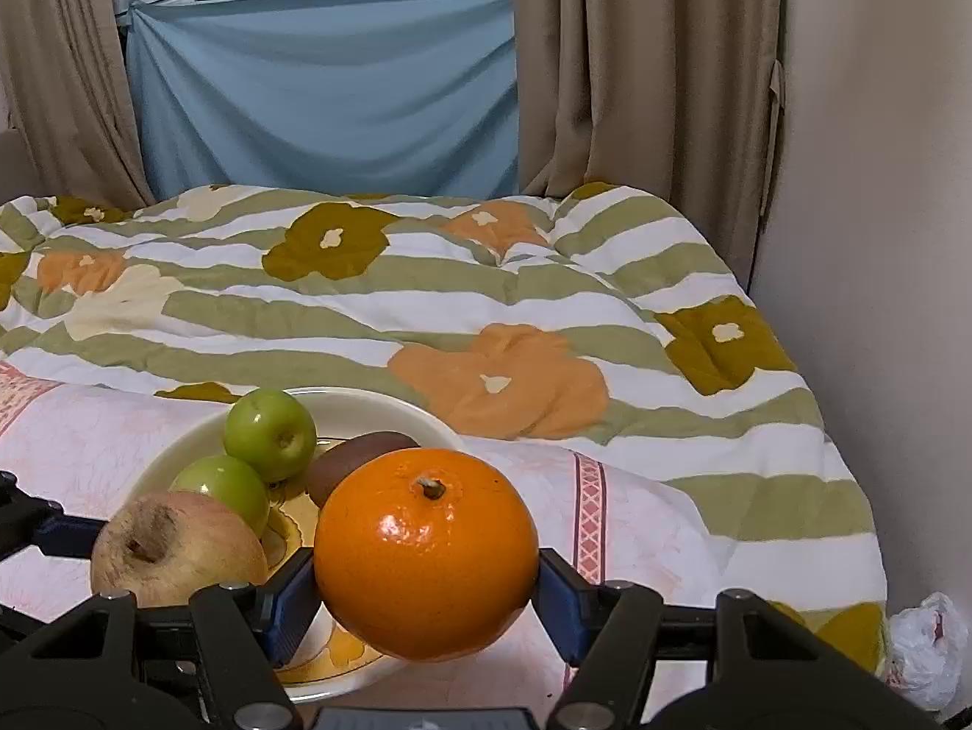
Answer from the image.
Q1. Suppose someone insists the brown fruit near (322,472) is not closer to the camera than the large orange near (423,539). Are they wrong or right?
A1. Right

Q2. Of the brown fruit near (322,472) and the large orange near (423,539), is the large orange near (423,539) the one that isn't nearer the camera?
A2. No

